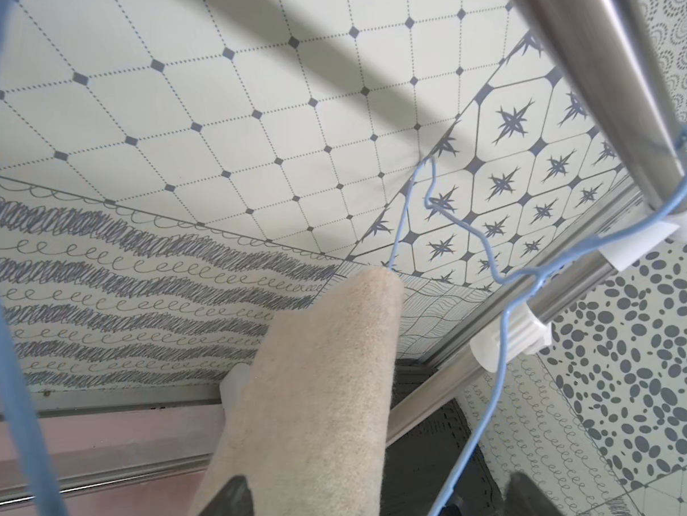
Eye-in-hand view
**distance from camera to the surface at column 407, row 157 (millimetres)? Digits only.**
383

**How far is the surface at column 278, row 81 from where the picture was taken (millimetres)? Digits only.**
289

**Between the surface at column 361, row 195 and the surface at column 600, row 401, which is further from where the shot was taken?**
surface at column 600, row 401

